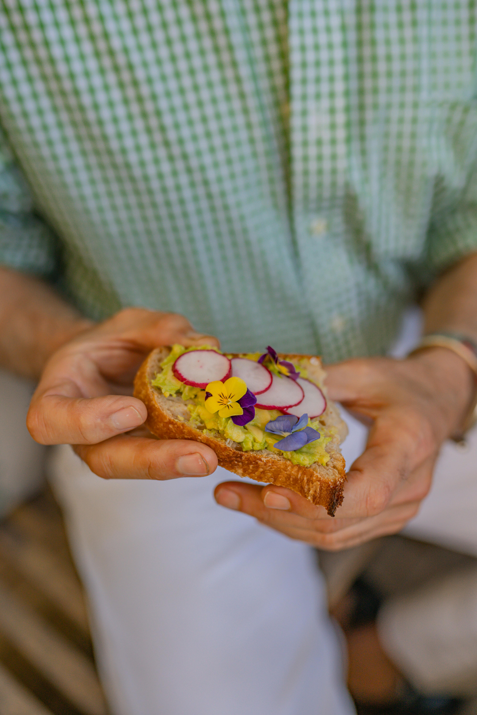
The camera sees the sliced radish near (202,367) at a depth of 33.4 centimeters.
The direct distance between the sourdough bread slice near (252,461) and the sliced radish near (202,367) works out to 5.5 centimeters.
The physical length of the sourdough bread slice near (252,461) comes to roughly 11.9 centimeters.
